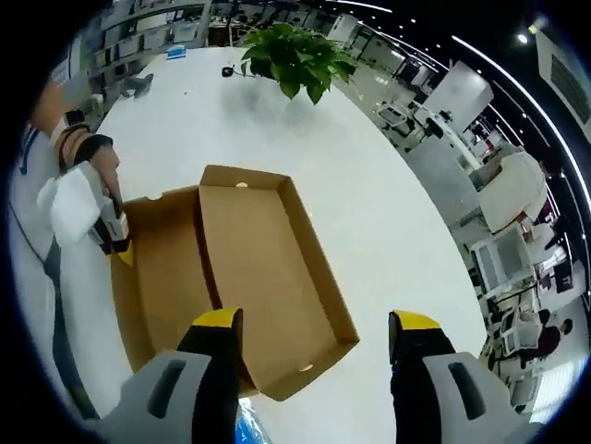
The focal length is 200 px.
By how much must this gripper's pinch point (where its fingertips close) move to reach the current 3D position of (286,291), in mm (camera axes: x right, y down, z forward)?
(-42, 39, 135)

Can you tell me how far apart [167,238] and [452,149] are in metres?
3.230

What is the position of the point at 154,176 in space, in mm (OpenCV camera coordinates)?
(-341, -108, 322)

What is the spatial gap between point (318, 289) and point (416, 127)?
143.74 inches

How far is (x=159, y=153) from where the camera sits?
35.1 cm

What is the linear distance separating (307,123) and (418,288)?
2.031ft

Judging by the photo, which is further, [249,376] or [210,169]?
[210,169]

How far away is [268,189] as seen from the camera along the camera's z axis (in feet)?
1.118

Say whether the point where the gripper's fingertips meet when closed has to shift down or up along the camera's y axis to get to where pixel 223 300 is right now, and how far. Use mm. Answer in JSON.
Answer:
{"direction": "down", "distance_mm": 33}

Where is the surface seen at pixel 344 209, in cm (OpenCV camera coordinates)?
(8.8, -3.7, 46.3)

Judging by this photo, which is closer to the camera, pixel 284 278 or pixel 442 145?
pixel 284 278

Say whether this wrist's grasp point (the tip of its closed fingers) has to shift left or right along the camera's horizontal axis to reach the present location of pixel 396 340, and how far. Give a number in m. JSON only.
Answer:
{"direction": "right", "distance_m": 0.032}

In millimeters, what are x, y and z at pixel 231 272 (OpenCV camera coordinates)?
(-97, 59, 225)

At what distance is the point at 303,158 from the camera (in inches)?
19.84

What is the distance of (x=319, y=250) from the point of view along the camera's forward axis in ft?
0.971

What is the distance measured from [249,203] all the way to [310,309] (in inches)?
7.51

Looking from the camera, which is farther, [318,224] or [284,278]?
[318,224]

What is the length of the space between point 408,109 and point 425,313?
12.170ft

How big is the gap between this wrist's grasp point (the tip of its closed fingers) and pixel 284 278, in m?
0.153

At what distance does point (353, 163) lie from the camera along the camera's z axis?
57.9 centimetres

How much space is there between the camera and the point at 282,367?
0.194 metres

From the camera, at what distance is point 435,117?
248.5 cm

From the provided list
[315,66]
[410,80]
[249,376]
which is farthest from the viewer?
[410,80]

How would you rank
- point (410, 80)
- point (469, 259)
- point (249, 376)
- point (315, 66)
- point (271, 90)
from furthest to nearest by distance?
point (410, 80) > point (469, 259) > point (271, 90) > point (315, 66) > point (249, 376)

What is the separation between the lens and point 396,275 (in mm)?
423

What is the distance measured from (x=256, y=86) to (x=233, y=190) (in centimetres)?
65.6

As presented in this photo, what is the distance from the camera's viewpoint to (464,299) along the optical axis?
48.5 cm
